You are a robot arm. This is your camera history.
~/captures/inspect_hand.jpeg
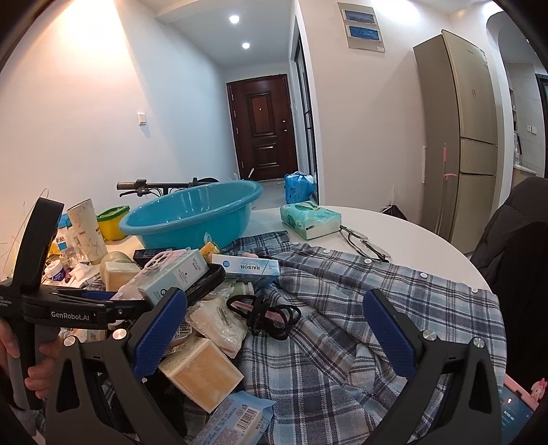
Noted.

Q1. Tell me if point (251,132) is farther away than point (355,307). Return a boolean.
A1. true

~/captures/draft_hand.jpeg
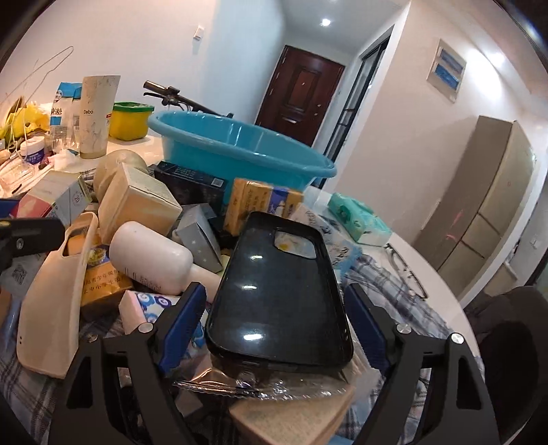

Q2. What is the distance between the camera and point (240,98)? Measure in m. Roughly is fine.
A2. 2.25 m

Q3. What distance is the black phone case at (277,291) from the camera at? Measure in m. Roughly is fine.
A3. 0.12 m

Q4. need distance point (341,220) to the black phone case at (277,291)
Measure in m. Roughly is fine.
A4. 0.31 m

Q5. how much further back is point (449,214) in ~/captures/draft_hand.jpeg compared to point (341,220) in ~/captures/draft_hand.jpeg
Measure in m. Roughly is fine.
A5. 0.82 m

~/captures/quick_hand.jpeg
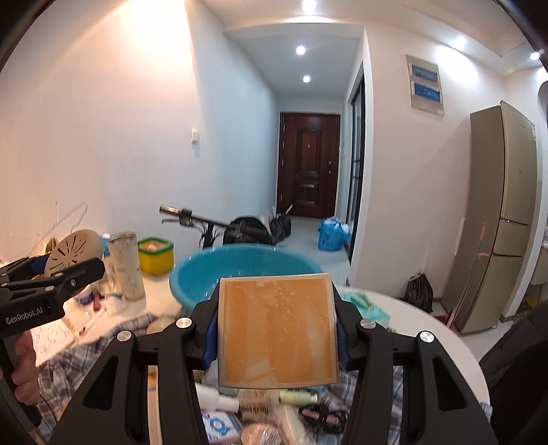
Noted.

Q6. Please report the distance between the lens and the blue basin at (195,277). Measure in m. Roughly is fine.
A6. 0.49 m

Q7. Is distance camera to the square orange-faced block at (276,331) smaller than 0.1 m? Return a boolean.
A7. true

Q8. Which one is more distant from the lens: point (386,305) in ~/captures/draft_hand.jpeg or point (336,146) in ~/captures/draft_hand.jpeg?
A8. point (336,146) in ~/captures/draft_hand.jpeg

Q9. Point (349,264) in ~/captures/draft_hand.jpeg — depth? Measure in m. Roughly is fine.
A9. 0.22 m

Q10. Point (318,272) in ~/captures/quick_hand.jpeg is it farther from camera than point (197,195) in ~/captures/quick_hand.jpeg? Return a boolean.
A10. false

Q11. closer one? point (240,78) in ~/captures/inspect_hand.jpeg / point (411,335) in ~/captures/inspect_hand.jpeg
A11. point (411,335) in ~/captures/inspect_hand.jpeg

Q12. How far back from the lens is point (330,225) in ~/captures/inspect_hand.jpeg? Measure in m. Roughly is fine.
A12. 0.42 m

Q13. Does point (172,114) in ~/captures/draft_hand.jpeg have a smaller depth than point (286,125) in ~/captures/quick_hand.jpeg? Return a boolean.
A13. true

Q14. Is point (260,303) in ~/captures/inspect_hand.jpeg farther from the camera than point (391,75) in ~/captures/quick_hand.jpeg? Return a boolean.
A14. false

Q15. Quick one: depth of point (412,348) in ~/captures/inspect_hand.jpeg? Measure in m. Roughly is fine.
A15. 0.05 m

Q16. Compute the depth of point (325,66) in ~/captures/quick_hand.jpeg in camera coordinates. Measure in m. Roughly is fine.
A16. 2.01 m

